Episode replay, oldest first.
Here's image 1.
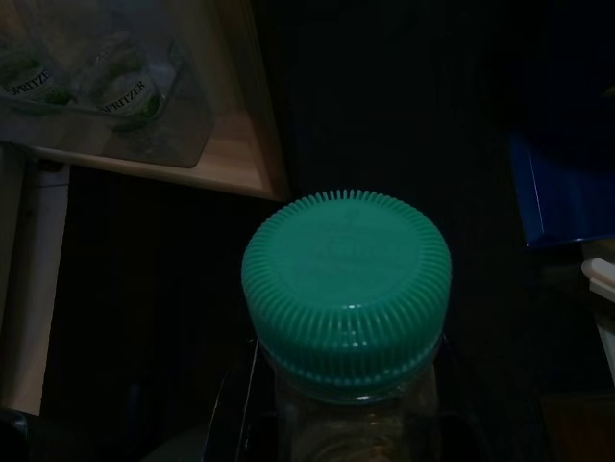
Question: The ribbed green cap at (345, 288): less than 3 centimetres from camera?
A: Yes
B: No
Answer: B: No

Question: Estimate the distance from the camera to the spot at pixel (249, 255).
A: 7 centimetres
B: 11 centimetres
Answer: A: 7 centimetres

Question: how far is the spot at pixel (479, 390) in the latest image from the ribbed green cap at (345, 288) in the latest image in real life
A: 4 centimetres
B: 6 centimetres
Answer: A: 4 centimetres

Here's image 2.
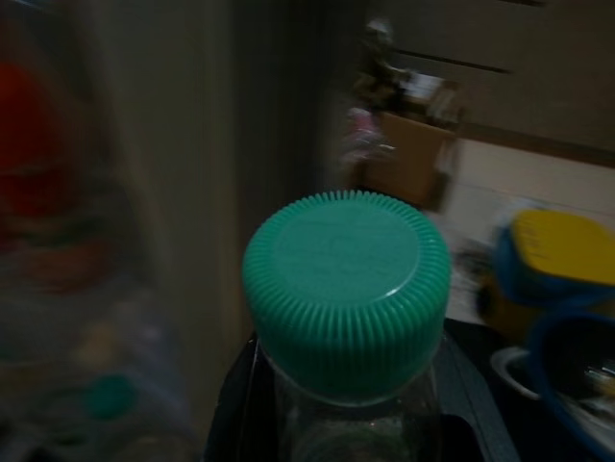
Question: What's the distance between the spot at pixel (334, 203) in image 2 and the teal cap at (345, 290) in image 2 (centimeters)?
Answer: 2 centimetres

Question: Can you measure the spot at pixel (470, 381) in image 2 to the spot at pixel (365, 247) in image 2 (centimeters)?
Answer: 3 centimetres

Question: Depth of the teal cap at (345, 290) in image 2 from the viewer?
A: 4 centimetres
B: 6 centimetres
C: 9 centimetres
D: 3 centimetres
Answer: B: 6 centimetres

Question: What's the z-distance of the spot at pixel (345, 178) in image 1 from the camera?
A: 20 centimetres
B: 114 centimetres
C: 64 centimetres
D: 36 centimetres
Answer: C: 64 centimetres

